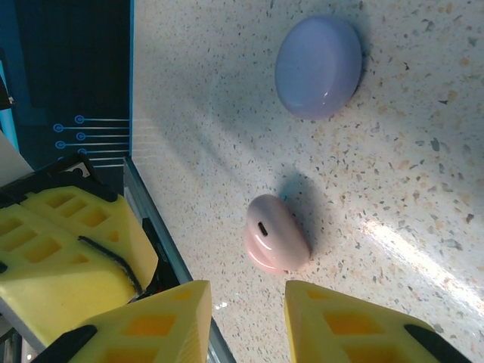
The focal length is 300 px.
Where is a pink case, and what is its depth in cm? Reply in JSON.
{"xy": [276, 236], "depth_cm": 16.8}
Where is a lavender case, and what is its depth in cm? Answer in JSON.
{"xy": [318, 66], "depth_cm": 13.4}
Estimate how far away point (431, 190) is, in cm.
11.7
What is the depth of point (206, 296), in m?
0.083
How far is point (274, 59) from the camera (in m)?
0.191
